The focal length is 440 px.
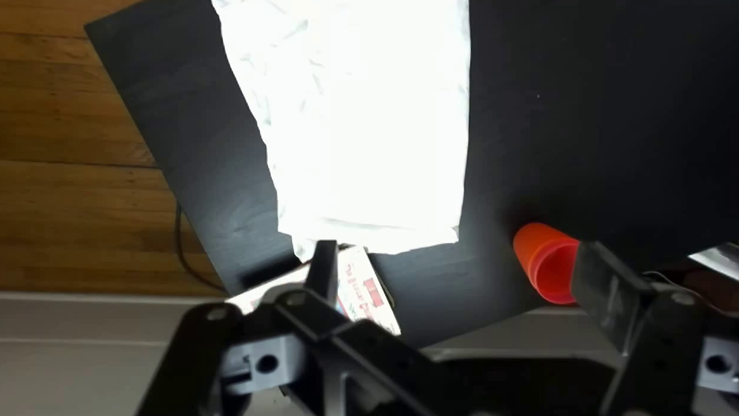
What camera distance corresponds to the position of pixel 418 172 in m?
0.538

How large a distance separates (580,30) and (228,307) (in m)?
0.547

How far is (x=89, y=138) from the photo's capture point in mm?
1011

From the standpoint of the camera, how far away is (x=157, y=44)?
0.506 metres

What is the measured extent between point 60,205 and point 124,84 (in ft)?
2.372

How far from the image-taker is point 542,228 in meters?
0.569

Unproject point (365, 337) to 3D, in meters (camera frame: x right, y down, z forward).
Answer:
(-0.001, 0.027, 0.092)

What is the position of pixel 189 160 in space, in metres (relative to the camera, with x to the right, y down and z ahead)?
(-0.225, -0.059, 0.547)

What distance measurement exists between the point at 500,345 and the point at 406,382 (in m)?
1.019

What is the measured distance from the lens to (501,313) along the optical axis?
2.110 feet

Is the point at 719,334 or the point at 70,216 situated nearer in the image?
the point at 719,334

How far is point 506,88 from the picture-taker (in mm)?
531

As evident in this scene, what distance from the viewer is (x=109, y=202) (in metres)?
1.062

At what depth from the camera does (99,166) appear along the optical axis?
1.033 metres

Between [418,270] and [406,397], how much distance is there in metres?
0.542

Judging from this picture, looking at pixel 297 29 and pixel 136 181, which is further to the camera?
pixel 136 181

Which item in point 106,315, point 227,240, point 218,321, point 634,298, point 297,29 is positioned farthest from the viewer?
point 106,315

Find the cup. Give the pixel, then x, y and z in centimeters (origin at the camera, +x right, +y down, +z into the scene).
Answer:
(537, 257), at (20.1, 6.0, 52.1)
